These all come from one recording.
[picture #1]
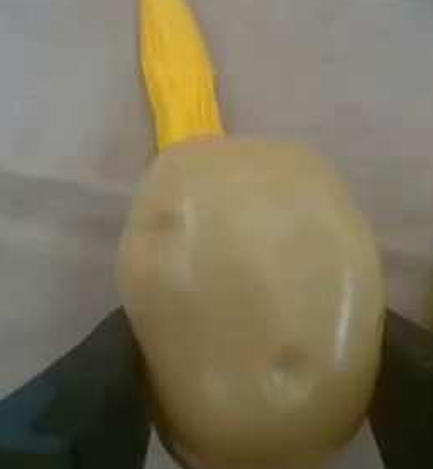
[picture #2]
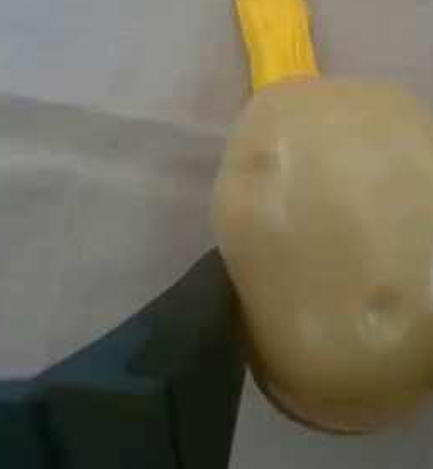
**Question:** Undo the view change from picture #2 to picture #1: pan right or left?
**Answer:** left

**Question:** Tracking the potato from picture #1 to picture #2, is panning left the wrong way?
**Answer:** yes

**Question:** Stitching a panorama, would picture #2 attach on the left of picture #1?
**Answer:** yes

